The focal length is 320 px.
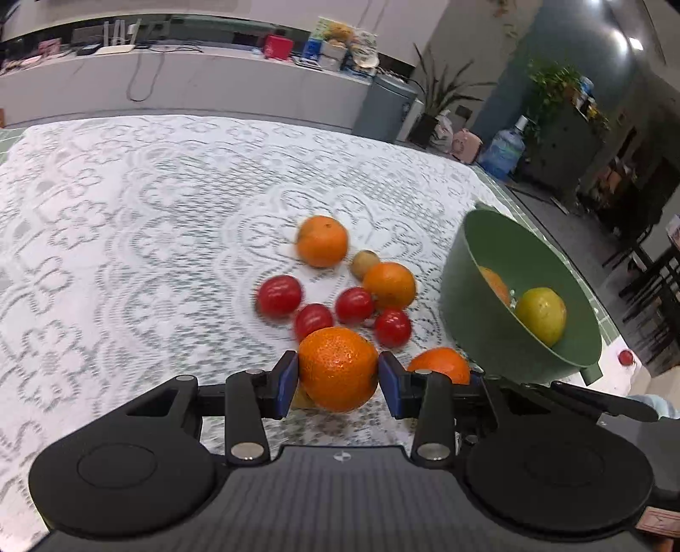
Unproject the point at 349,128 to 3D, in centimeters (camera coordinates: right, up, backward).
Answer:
(4.4, 91.4, -171.9)

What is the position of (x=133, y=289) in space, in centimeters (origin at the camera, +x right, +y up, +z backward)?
(-15.8, -0.4, -20.3)

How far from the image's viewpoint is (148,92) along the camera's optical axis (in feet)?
3.711

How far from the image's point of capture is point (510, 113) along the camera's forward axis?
218.9 cm

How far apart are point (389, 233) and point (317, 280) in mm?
130

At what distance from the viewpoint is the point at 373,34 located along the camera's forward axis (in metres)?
1.481

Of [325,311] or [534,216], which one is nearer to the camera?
[325,311]

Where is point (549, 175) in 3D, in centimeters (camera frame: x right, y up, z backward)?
(211.6, 110.6, -258.9)

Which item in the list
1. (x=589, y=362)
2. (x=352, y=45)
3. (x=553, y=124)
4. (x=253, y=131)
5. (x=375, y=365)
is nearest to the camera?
(x=375, y=365)

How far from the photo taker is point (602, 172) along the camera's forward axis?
3327 mm

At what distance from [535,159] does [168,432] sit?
3.155 m

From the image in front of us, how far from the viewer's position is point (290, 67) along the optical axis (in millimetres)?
1329

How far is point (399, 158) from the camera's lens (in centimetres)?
55.0

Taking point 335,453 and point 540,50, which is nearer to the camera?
point 335,453

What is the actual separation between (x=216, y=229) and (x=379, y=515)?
0.276 metres

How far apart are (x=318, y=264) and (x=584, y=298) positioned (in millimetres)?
308

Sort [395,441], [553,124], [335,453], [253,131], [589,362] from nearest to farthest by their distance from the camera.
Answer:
[335,453]
[395,441]
[589,362]
[253,131]
[553,124]

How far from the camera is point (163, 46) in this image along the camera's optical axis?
1.065 m

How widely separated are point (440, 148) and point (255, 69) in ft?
4.612

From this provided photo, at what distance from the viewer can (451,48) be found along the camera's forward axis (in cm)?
165.0

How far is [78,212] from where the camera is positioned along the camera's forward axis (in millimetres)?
223

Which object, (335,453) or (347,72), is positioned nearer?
(335,453)

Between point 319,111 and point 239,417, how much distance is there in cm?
181.3
